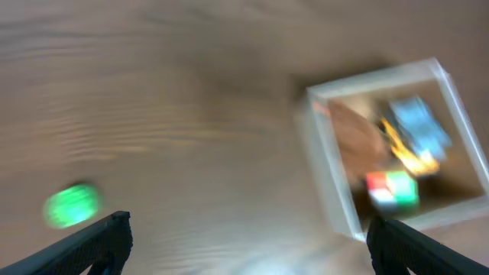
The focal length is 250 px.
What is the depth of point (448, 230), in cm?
39.0
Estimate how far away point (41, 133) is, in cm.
39.6
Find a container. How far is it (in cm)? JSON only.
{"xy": [454, 202], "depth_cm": 34.0}
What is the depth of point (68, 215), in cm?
34.8
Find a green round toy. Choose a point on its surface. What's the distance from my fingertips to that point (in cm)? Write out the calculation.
Where the fingertips would meet: pixel (243, 225), depth ≈ 9.5 cm
Green round toy: pixel (72, 205), depth ≈ 35.0 cm
Forward = object depth − fingertip depth = 35.0 − 9.5 = 25.5 cm
Right of the fingertips ≈ -24.7 cm
Down from the fingertips ≈ 6.3 cm
Distance = √(forward² + right² + down²) = √(25.5² + (-24.7)² + 6.3²) = 36.1 cm
